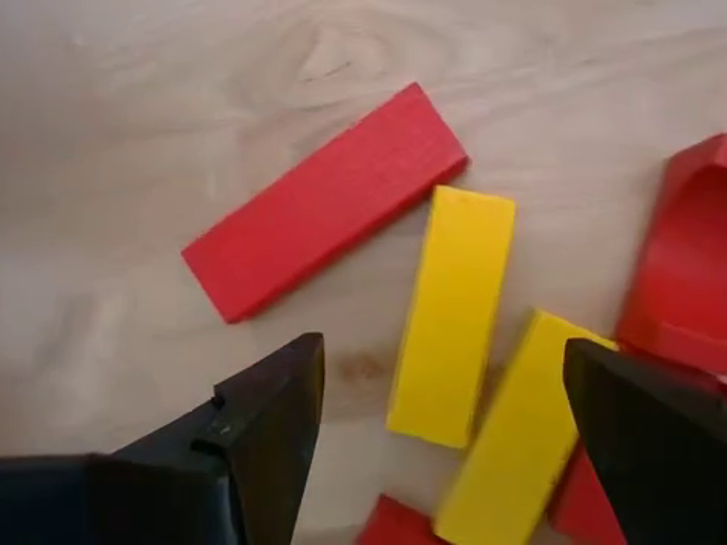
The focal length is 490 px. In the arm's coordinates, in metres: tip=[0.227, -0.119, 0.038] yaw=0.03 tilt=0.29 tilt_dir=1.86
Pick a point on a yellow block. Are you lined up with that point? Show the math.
Yellow block: pixel (453, 312)
Spot straight below the gripper: (446, 334)
Gap right in the image ≈ 0.002 m
Gap up in the image ≈ 0.006 m
Image right, in the arm's axes = (cos(yaw), sin(yaw)) = (cos(0.03), sin(0.03)) = (1.000, 0.030)
Image up, in the arm's axes = (-sin(yaw), cos(yaw)) = (-0.030, 1.000)
Move = gap right × image right + gap up × image up = 0.002 × (1.000, 0.030) + 0.006 × (-0.030, 1.000) = (0.002, 0.006) m
Target = tip + move = (0.227, -0.119) + (0.002, 0.006) = (0.229, -0.113) m
Distance to move = √(0.002² + 0.006²) = 0.006 m
Lined up (within 0.02 m)? 0.006 < 0.02, so yes
